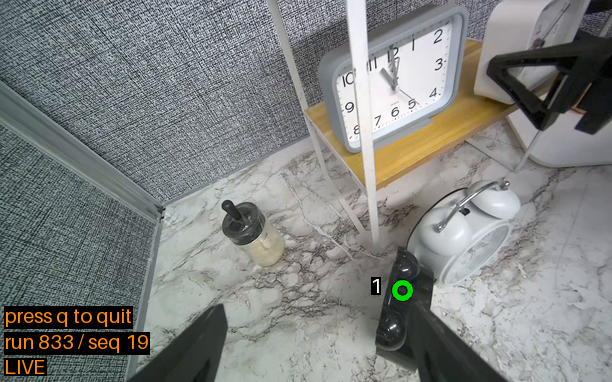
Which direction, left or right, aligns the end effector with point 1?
right
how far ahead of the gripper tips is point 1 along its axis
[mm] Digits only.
88
